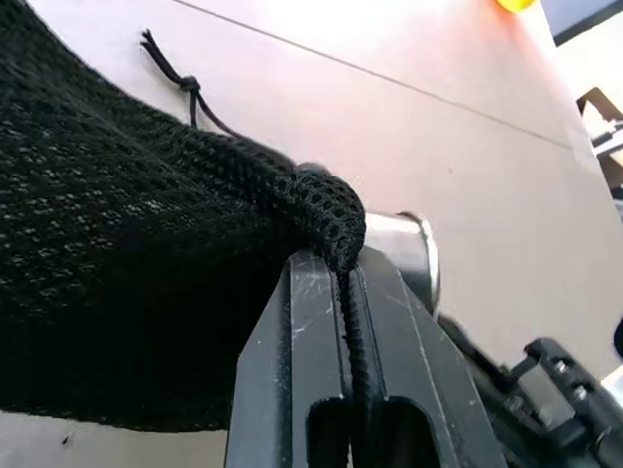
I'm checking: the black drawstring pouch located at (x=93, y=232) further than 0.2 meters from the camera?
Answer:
No
